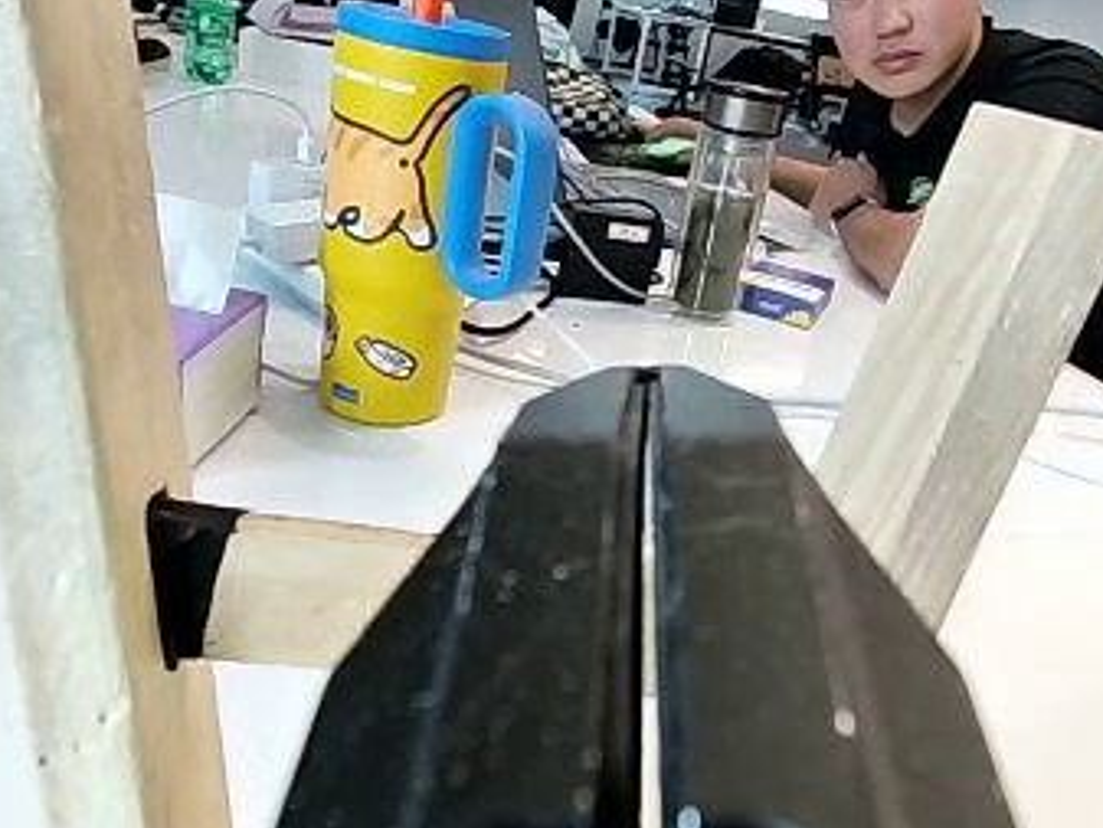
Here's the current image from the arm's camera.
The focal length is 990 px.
Can u tell how long the yellow cup is
Answer: 201 mm, roughly.
Check which of the wooden leg at (14,1) and the yellow cup is farther from the camera.
Answer: The yellow cup is the farther one.
How far is the wooden leg at (14,1) located from the yellow cup at (423,109)?
Answer: Just about 361 mm.
